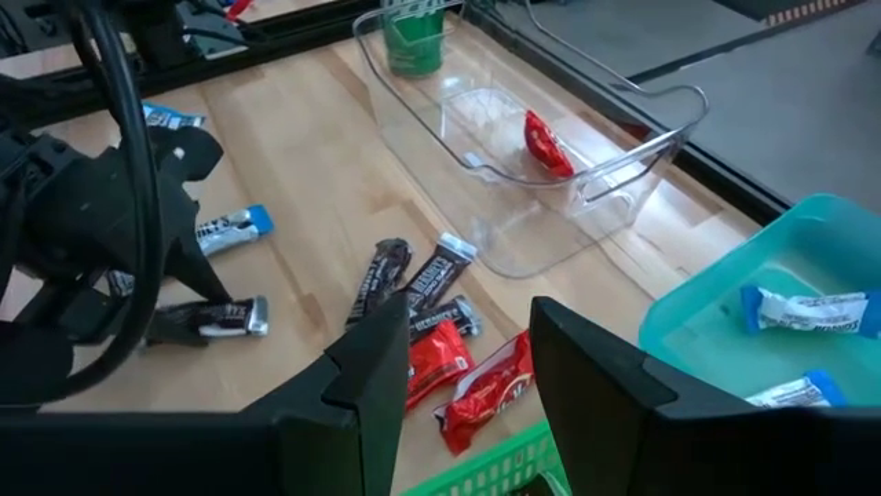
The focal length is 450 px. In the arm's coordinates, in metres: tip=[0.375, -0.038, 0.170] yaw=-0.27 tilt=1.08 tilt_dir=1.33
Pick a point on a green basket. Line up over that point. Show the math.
Green basket: pixel (493, 473)
Where the gripper would land: (478, 467)
Offset right in the image ≈ 0.008 m
Offset up in the image ≈ 0.001 m
Image right, in the arm's axes = (cos(yaw), sin(yaw)) = (cos(-0.27), sin(-0.27)) = (0.964, -0.267)
Image up, in the arm's axes = (-sin(yaw), cos(yaw)) = (0.267, 0.964)
Move = offset right × image right + offset up × image up = 0.008 × (0.964, -0.267) + 0.001 × (0.267, 0.964) = (0.008, -0.001) m
New position = tip + move = (0.375, -0.038) + (0.008, -0.001) = (0.383, -0.039) m
Distance to move = √(0.008² + (-0.001)²) = 0.008 m
Lined up before moving (within 0.02 m)? 0.008 < 0.02, so yes
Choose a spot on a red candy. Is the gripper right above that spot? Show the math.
Red candy: pixel (493, 385)
Where the gripper would land: (478, 467)
Offset right in the image ≈ 0.013 m
Offset up in the image ≈ 0.054 m
Image right, in the arm's axes = (cos(yaw), sin(yaw)) = (cos(-0.27), sin(-0.27)) = (0.964, -0.267)
Image up, in the arm's axes = (-sin(yaw), cos(yaw)) = (0.267, 0.964)
Move = offset right × image right + offset up × image up = 0.013 × (0.964, -0.267) + 0.054 × (0.267, 0.964) = (0.027, 0.049) m
New position = tip + move = (0.375, -0.038) + (0.027, 0.049) = (0.402, 0.011) m
Distance to move = √(0.027² + 0.049²) = 0.056 m
Lined up (within 0.02 m)? 0.056 ≥ 0.02, so no
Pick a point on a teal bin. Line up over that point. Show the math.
Teal bin: pixel (812, 256)
Where the gripper would land: (478, 467)
Offset right in the image ≈ 0.251 m
Offset up in the image ≈ 0.147 m
Image right, in the arm's axes = (cos(yaw), sin(yaw)) = (cos(-0.27), sin(-0.27)) = (0.964, -0.267)
Image up, in the arm's axes = (-sin(yaw), cos(yaw)) = (0.267, 0.964)
Move = offset right × image right + offset up × image up = 0.251 × (0.964, -0.267) + 0.147 × (0.267, 0.964) = (0.281, 0.075) m
New position = tip + move = (0.375, -0.038) + (0.281, 0.075) = (0.656, 0.037) m
Distance to move = √(0.281² + 0.075²) = 0.291 m
Lined up before moving (within 0.02 m)? 0.291 ≥ 0.02, so no
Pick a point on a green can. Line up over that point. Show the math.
Green can: pixel (415, 21)
Where the gripper would land: (478, 467)
Offset right in the image ≈ -0.040 m
Offset up in the image ≈ 0.409 m
Image right, in the arm's axes = (cos(yaw), sin(yaw)) = (cos(-0.27), sin(-0.27)) = (0.964, -0.267)
Image up, in the arm's axes = (-sin(yaw), cos(yaw)) = (0.267, 0.964)
Move = offset right × image right + offset up × image up = -0.040 × (0.964, -0.267) + 0.409 × (0.267, 0.964) = (0.071, 0.405) m
New position = tip + move = (0.375, -0.038) + (0.071, 0.405) = (0.446, 0.367) m
Distance to move = √(0.071² + 0.405²) = 0.411 m
Lined up before moving (within 0.02 m)? 0.411 ≥ 0.02, so no
